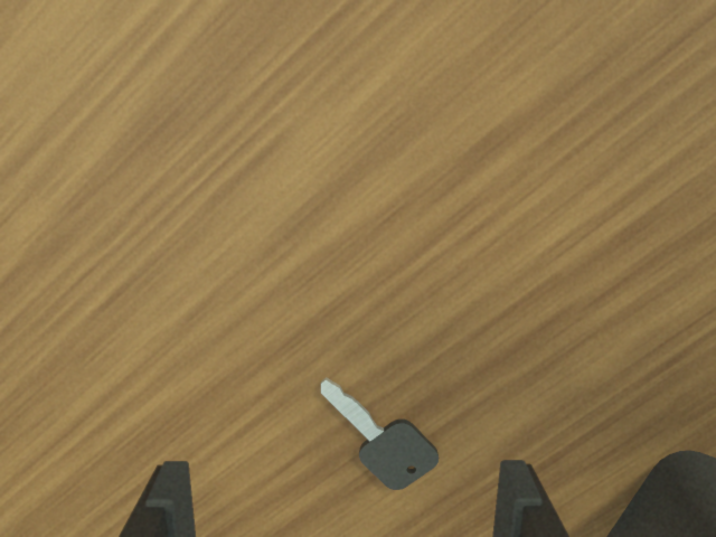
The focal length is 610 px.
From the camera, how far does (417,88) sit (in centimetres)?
20.9

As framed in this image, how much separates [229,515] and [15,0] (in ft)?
0.71

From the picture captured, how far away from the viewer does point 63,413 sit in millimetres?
255

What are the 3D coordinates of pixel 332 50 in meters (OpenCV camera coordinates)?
(-0.008, -0.073, 0.205)

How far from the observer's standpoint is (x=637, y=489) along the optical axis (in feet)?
0.86

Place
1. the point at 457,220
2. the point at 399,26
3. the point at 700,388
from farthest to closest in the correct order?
the point at 700,388 → the point at 457,220 → the point at 399,26

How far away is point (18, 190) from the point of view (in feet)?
0.73

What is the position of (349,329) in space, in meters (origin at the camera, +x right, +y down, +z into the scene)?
(-0.003, 0.024, 0.240)

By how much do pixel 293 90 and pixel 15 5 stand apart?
0.313 ft

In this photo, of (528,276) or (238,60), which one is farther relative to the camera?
(528,276)

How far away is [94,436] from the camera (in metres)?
0.26

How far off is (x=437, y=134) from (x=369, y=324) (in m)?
0.08

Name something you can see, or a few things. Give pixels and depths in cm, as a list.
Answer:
- key (385,442): 25.3 cm

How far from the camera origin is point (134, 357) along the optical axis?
0.24m

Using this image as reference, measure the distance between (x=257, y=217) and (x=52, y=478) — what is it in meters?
0.15

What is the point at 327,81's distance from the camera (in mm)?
208

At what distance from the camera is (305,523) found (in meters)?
0.27

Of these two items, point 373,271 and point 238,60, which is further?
point 373,271
